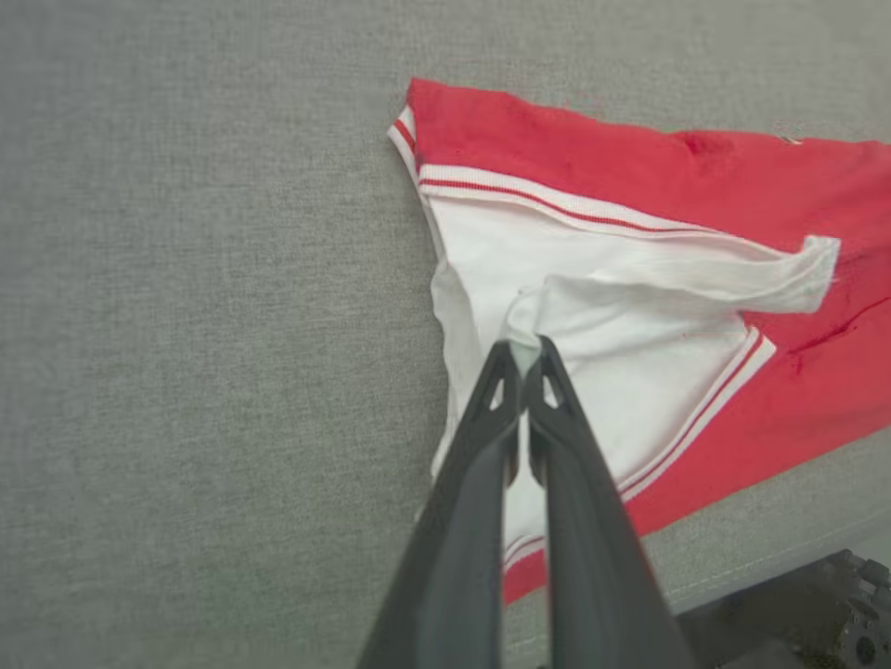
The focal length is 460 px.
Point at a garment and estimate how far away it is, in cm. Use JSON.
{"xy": [546, 182], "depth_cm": 19.0}
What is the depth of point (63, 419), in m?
0.13
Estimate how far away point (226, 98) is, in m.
0.17
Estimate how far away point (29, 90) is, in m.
0.15
